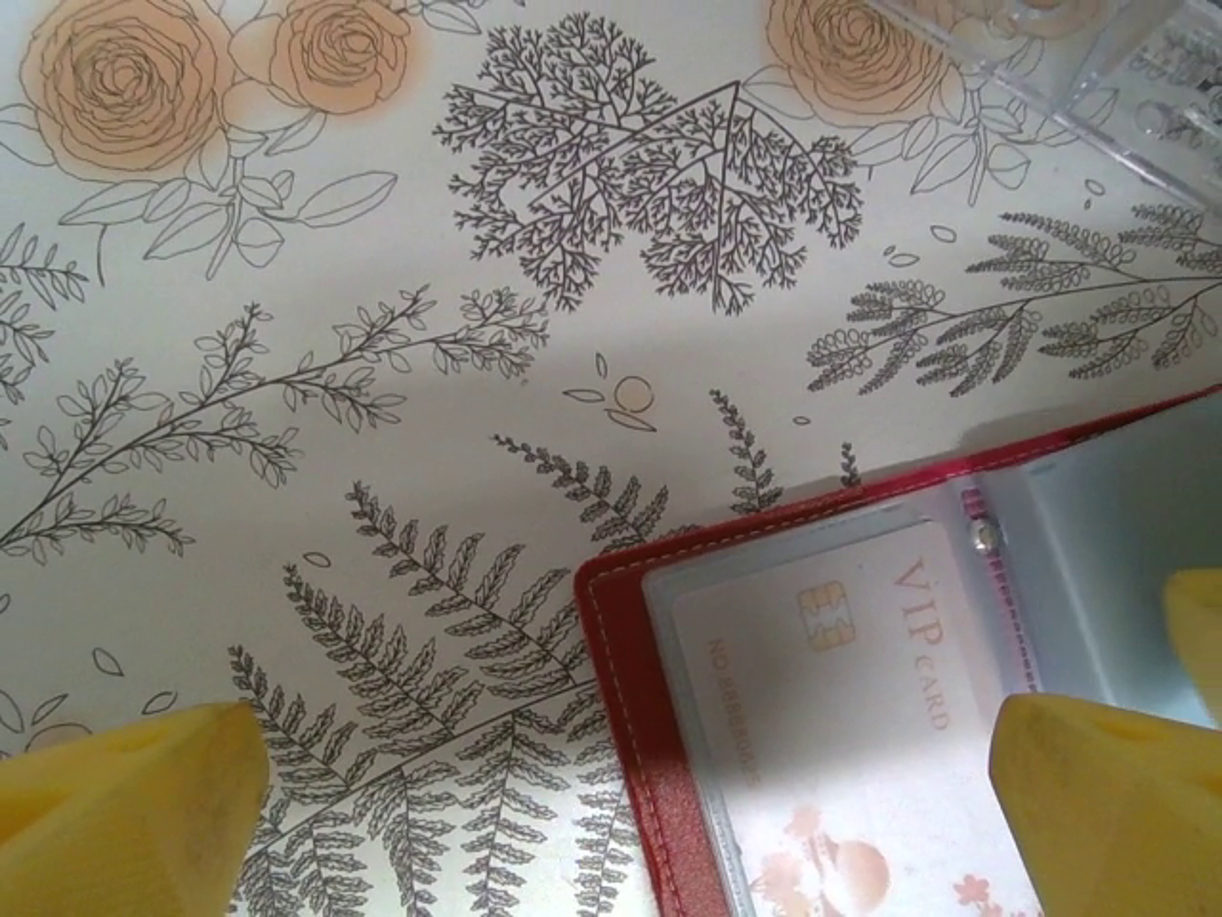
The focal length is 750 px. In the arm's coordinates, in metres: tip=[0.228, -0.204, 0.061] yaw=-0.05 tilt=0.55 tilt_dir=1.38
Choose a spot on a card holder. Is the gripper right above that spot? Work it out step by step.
Card holder: at (659, 747)
Spot straight below the gripper: (610, 667)
Offset right in the picture: about 0.009 m
Offset up in the picture: about -0.015 m
Picture right, in the arm's axes = (cos(yaw), sin(yaw)) = (cos(-0.05), sin(-0.05)) = (0.999, -0.050)
Picture up, in the arm's axes = (-sin(yaw), cos(yaw)) = (0.050, 0.999)
Move = offset right * picture right + offset up * picture up = 0.009 * (0.999, -0.050) + (-0.015) * (0.050, 0.999) = (0.008, -0.015) m
Goal = tip + move = (0.228, -0.204) + (0.008, -0.015) = (0.236, -0.219) m
Distance to move = sqrt(0.008^2 + (-0.015)^2) = 0.017 m
Lined up (within 0.02 m)? 0.017 < 0.02, so yes
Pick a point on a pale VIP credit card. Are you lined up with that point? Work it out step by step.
Pale VIP credit card: at (860, 669)
Spot straight below the gripper: (610, 667)
Offset right in the picture: about 0.046 m
Offset up in the picture: about -0.002 m
Picture right, in the arm's axes = (cos(yaw), sin(yaw)) = (cos(-0.05), sin(-0.05)) = (0.999, -0.050)
Picture up, in the arm's axes = (-sin(yaw), cos(yaw)) = (0.050, 0.999)
Move = offset right * picture right + offset up * picture up = 0.046 * (0.999, -0.050) + (-0.002) * (0.050, 0.999) = (0.046, -0.004) m
Goal = tip + move = (0.228, -0.204) + (0.046, -0.004) = (0.274, -0.208) m
Distance to move = sqrt(0.046^2 + (-0.004)^2) = 0.046 m
Lined up (within 0.02 m)? 0.046 >= 0.02, so no
